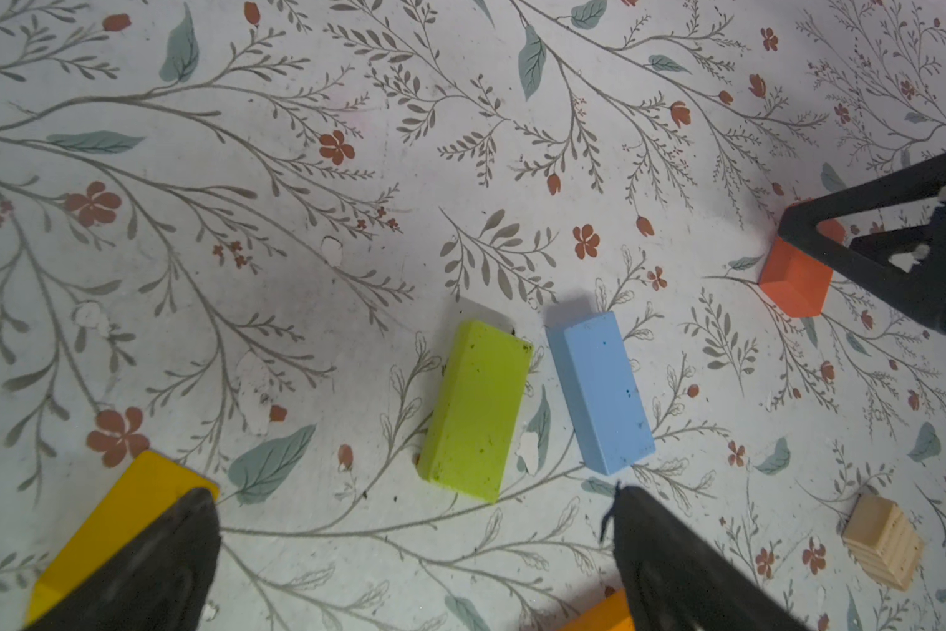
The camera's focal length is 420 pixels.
Which side of the green block at [469, 435] would I tap, left or right as seen in the image, to move it closer to the tan cube at [881, 539]?
=> left
If a detector's box slid from the orange block at [794, 279] onto the yellow block at [153, 482] by mistake, did it slide right or left?
=> left
Measuring how far the blue block at [590, 357] is from the orange block at [794, 279], with the tape's end hooked on the orange block at [794, 279], which way does the tape run across the photo: right or left?
=> left
If the gripper were lined up over the yellow block at [153, 482] but meant to reach the blue block at [590, 357], which way should it shift in the image, right or left?
=> right
Which way, left or right in the camera view, would the green block at [469, 435] need to slide to close the horizontal gap with the tan cube at [881, 539]?
=> right
Sorting by position in the frame with the lowest in the image listed first, which of the yellow block at [153, 482] or the blue block at [590, 357] comes first?
=> the yellow block
